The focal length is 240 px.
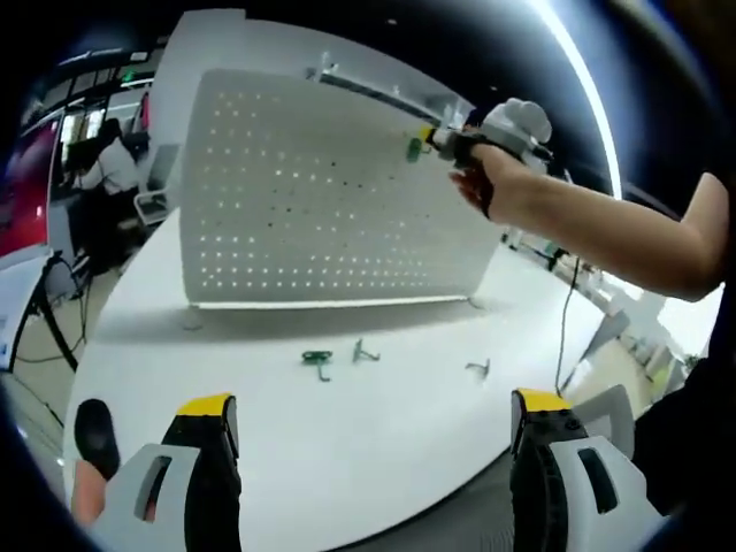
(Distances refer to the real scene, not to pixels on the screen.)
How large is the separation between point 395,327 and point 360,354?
0.113 metres

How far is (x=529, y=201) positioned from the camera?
17.0cm

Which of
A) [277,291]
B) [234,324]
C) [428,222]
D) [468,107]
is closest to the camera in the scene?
[234,324]

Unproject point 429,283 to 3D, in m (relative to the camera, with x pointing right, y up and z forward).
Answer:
(0.135, -0.004, 0.560)

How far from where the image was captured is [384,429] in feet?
0.864

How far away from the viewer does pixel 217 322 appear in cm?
33.2

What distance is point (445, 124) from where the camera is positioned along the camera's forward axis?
2.313 meters

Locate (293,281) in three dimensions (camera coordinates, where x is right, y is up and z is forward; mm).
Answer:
(-132, 1, 400)

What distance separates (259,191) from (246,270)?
0.127 metres

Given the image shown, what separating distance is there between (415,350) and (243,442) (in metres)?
0.315

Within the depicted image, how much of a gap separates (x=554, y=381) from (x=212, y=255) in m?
0.727

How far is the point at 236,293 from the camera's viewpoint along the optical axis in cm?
36.2

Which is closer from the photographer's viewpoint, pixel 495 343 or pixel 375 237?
pixel 375 237

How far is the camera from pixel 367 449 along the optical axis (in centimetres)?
23.4

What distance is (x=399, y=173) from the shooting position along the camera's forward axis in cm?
37.7

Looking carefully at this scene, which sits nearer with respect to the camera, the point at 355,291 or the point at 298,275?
the point at 298,275

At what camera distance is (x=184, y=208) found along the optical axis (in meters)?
0.255
